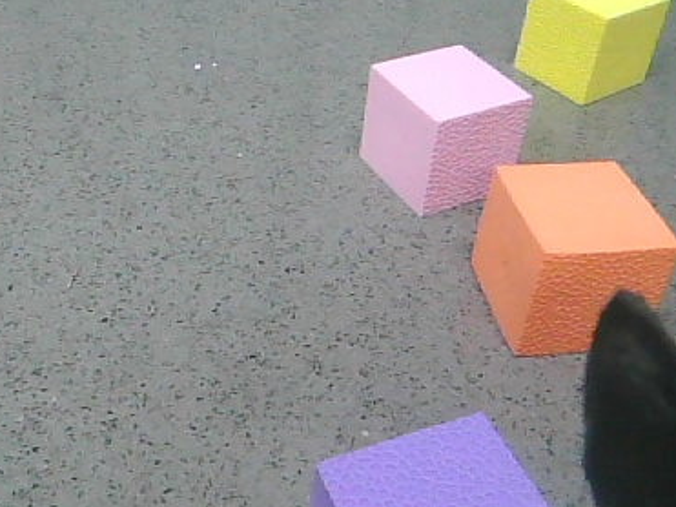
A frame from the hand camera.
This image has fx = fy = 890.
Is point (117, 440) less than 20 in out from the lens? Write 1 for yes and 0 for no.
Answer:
1
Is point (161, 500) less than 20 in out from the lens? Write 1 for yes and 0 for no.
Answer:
1
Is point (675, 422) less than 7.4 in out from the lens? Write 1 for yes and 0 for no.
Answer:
1
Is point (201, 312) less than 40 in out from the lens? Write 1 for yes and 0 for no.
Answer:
1
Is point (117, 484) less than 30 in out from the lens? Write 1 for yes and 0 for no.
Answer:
1
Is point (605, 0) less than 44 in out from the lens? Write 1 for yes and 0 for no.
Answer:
1
